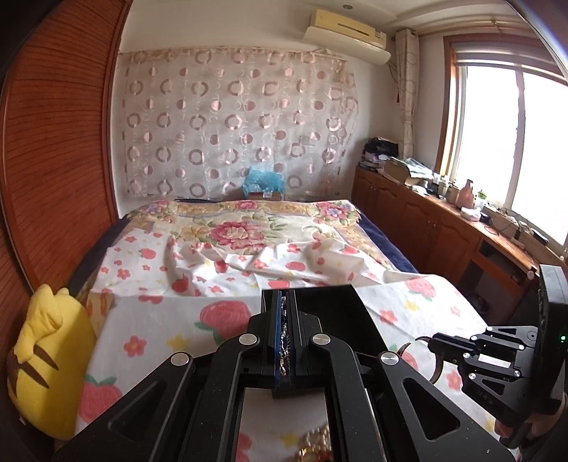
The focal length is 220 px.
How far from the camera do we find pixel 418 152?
1.72 m

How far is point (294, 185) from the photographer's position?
83.20 inches

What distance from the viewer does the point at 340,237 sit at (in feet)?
3.77

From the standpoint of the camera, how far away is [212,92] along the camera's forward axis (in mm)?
1502

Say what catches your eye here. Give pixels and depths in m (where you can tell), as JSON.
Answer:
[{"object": "wooden wardrobe", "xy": [53, 142]}, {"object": "yellow plush", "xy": [46, 355]}, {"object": "box", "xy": [327, 306], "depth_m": 0.298}]

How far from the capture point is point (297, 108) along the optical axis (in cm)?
174.3

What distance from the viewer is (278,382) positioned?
0.07m

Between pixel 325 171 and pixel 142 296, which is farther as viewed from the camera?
pixel 325 171

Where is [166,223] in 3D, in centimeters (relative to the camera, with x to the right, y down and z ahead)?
(-62.4, -9.8, 104.2)

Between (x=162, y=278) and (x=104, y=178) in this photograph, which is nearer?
(x=162, y=278)

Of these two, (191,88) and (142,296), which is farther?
(191,88)

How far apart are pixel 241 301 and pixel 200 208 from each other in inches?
42.26

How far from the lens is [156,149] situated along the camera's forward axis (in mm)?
1621

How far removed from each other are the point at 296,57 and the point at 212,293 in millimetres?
2057

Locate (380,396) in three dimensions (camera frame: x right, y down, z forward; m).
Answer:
(0.033, 0.053, 0.056)

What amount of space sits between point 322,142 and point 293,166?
0.38 metres

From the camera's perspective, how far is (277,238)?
3.520 ft

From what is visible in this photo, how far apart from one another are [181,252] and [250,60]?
1.75m
